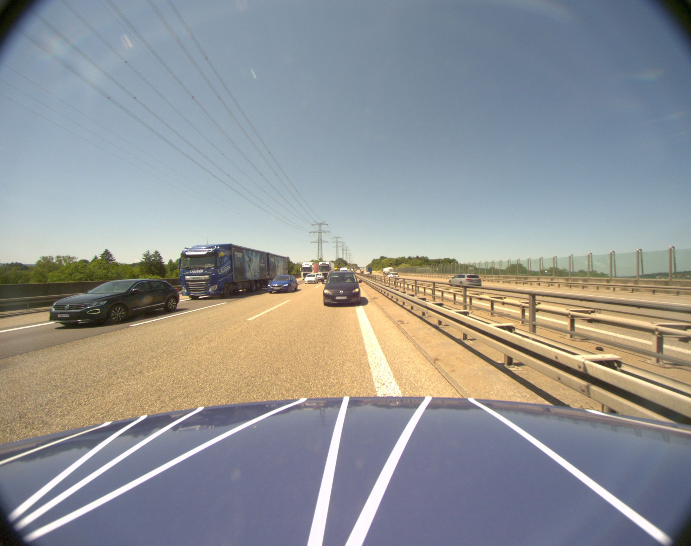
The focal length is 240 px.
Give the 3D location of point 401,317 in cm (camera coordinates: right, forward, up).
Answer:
(183, 820, -143)

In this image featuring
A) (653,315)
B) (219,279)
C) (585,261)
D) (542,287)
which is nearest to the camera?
(653,315)

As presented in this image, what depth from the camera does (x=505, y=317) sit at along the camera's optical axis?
801 cm

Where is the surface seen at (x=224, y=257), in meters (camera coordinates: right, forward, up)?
(-8.61, 17.11, 1.28)

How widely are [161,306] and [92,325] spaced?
2.62m

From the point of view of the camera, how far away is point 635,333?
12.6 feet

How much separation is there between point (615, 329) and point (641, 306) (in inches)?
534

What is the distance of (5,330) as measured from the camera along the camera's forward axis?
8491mm

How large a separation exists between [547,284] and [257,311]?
33150 millimetres

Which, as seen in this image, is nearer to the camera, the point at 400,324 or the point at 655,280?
the point at 400,324

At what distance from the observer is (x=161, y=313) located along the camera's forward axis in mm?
11413

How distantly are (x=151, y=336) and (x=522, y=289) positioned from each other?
97.6ft

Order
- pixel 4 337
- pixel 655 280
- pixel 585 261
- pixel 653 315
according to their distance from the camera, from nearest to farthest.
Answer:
pixel 4 337
pixel 653 315
pixel 655 280
pixel 585 261

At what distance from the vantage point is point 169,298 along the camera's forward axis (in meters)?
11.0

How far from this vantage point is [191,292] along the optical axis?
1582 centimetres

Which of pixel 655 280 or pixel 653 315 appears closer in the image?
pixel 653 315

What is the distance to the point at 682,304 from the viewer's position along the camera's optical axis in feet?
44.3

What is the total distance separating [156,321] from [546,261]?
122 ft

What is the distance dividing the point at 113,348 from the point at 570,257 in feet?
118

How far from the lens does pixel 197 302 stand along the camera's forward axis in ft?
52.0

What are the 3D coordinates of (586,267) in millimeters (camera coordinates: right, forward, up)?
(23982, 24324, 830)

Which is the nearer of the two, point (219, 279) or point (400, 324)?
point (400, 324)

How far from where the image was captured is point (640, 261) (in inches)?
784
